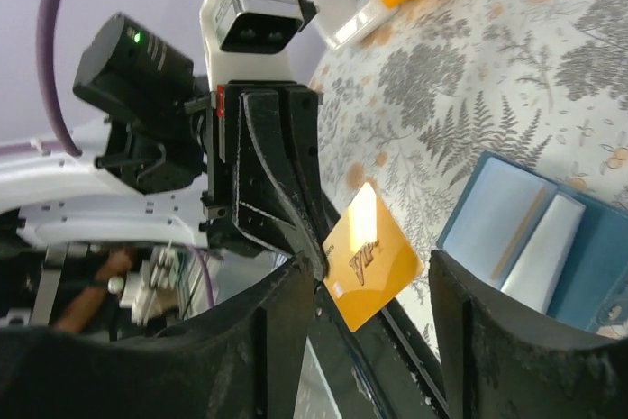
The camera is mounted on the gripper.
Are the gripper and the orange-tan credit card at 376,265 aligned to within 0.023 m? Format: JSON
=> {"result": false}
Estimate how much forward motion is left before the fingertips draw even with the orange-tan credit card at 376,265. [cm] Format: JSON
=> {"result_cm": 2.6}
